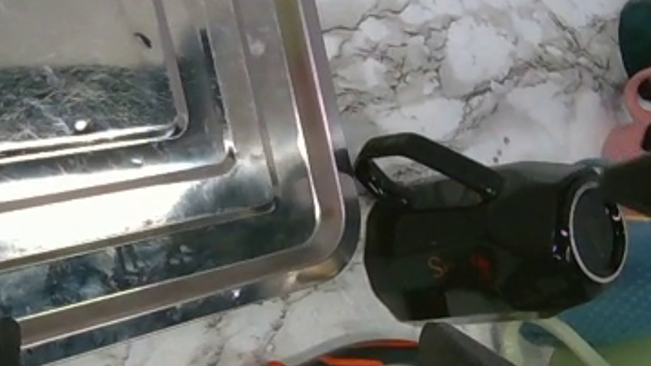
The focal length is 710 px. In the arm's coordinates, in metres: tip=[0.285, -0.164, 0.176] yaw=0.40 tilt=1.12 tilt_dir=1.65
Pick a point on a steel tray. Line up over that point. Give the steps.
Steel tray: pixel (4, 38)
Where the gripper would land: (11, 348)
Gap right in the image ~ -0.010 m
Gap up in the image ~ 0.127 m
Image right, in the arm's axes = (cos(yaw), sin(yaw)) = (cos(0.40), sin(0.40)) = (0.921, 0.389)
Image up, in the arm's axes = (-sin(yaw), cos(yaw)) = (-0.389, 0.921)
Move = gap right * image right + gap up * image up = -0.010 * (0.921, 0.389) + 0.127 * (-0.389, 0.921) = (-0.059, 0.113) m
Goal = tip + move = (0.285, -0.164) + (-0.059, 0.113) = (0.226, -0.051) m
Distance to move = sqrt((-0.059)**2 + 0.113**2) = 0.127 m
Already lined up (within 0.02 m)? 0.127 >= 0.02, so no
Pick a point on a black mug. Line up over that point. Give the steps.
Black mug: pixel (517, 240)
Where the gripper would land: (11, 348)
Gap right in the image ~ 0.199 m
Gap up in the image ~ 0.049 m
Image right, in the arm's axes = (cos(yaw), sin(yaw)) = (cos(0.40), sin(0.40)) = (0.921, 0.389)
Image up, in the arm's axes = (-sin(yaw), cos(yaw)) = (-0.389, 0.921)
Move = gap right * image right + gap up * image up = 0.199 * (0.921, 0.389) + 0.049 * (-0.389, 0.921) = (0.164, 0.123) m
Goal = tip + move = (0.285, -0.164) + (0.164, 0.123) = (0.449, -0.041) m
Distance to move = sqrt(0.164**2 + 0.123**2) = 0.205 m
Already lined up (within 0.02 m)? 0.205 >= 0.02, so no
